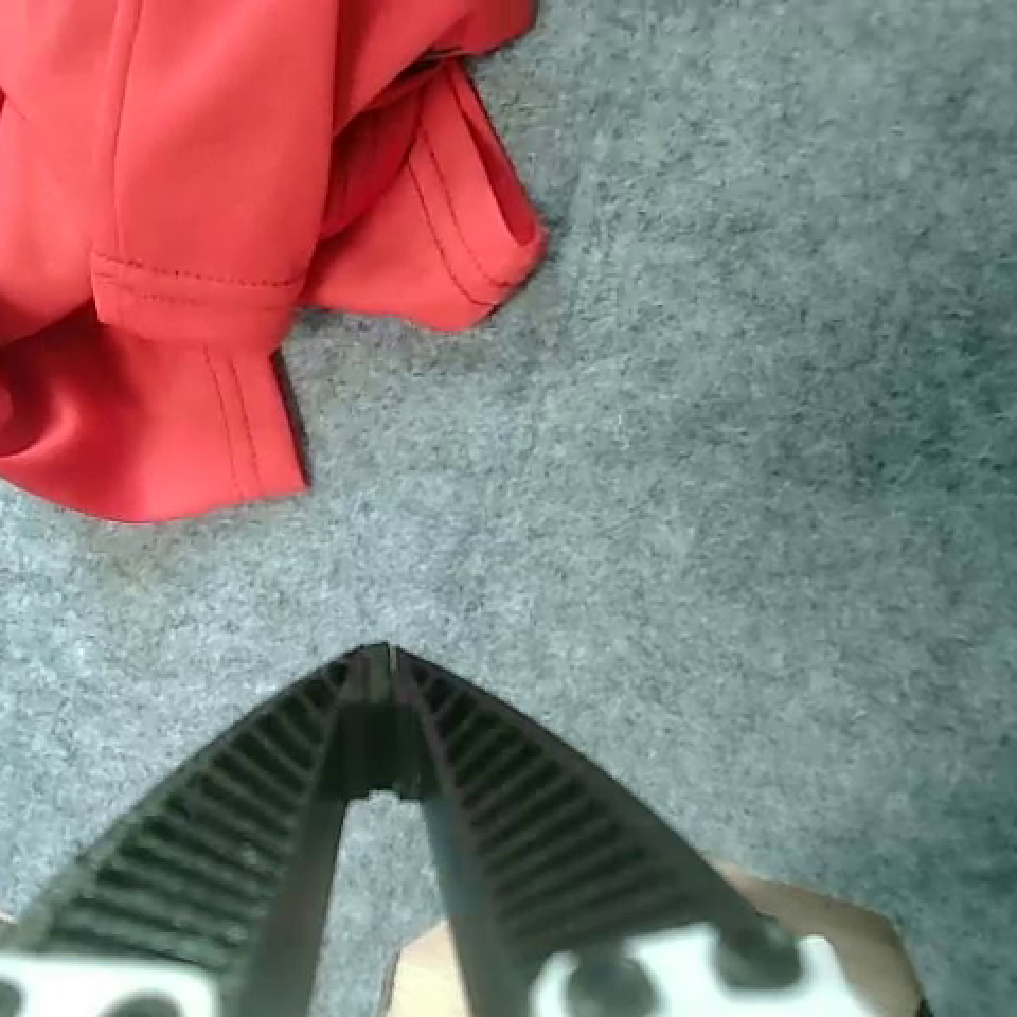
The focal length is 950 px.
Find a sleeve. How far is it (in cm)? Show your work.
Position in the image: (157, 212)
Edge pixels: (100, 164), (324, 178)
Span in the image = √((324 − 100)² + (178 − 164)²) = 224 px
Physical span ≈ 4.7 cm
Depth = focal length × physical span ÷ span in the image = 950 × 4.7 ÷ 224 = 19.9 cm
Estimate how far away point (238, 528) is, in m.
0.263
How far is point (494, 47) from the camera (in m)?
0.239
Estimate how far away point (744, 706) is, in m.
0.236
